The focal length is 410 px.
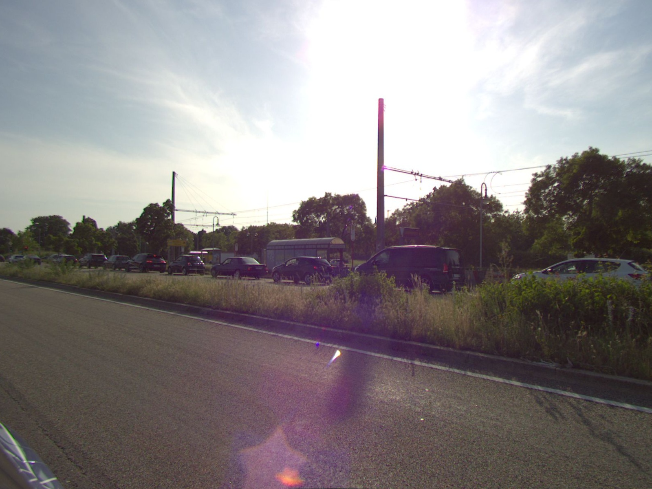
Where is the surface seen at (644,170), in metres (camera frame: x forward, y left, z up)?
(26.49, -21.29, 4.83)

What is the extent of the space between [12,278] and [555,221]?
114ft

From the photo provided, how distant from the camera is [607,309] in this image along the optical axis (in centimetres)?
514

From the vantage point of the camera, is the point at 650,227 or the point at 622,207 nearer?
the point at 622,207

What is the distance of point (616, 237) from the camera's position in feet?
91.7

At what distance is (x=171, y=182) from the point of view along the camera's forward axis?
50.9 meters

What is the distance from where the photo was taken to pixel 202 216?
5337cm

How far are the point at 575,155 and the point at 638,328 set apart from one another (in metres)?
28.4

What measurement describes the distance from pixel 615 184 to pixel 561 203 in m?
3.28

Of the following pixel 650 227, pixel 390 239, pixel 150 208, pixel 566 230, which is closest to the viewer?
pixel 650 227

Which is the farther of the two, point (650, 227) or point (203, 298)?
point (650, 227)

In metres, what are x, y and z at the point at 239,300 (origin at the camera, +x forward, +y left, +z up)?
(8.86, 1.87, -1.19)

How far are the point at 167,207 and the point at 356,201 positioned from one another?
21.7 m

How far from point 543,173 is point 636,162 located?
5.86 metres

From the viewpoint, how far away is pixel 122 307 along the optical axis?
1099cm

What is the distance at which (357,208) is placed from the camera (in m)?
49.0

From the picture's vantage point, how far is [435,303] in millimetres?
7508

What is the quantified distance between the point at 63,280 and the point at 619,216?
3107 centimetres

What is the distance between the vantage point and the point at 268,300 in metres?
8.72

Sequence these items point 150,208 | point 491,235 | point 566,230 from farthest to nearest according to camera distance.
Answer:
point 150,208 → point 491,235 → point 566,230

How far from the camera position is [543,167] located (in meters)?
30.7

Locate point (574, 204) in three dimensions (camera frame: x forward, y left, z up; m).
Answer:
(27.39, -17.07, 2.68)

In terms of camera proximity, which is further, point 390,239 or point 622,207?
point 390,239
